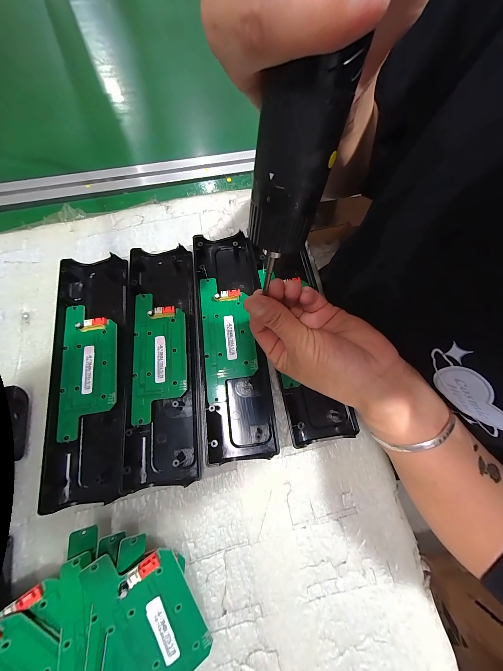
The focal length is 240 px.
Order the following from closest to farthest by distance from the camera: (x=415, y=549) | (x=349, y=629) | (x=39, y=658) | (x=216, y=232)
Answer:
(x=39, y=658), (x=349, y=629), (x=415, y=549), (x=216, y=232)

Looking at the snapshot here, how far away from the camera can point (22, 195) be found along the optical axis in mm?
323

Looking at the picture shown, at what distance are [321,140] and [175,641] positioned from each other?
0.331 metres

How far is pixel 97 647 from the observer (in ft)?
0.539

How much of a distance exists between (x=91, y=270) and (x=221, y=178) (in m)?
0.217

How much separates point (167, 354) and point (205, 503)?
14.5 centimetres

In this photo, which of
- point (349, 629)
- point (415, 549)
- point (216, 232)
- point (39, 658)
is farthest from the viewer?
point (216, 232)

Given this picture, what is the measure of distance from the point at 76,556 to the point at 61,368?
16.1cm

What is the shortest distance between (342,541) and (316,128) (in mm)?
294

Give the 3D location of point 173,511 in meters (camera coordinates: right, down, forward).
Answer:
(-0.071, 0.160, 0.216)

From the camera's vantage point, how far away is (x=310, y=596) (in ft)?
0.661

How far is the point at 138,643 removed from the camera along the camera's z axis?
0.171 metres

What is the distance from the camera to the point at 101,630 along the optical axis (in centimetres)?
16.7

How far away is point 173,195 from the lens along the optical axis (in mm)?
331

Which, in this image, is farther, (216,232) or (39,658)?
(216,232)

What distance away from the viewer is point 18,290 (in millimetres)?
275

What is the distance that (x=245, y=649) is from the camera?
19.0 cm

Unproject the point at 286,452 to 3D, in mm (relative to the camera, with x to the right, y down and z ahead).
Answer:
(34, 115, 233)

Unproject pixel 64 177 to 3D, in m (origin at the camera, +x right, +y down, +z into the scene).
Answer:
(-0.262, -0.222, 0.332)

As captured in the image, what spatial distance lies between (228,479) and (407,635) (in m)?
0.185

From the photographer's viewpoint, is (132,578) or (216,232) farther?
(216,232)

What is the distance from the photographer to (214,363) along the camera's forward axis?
0.803 ft
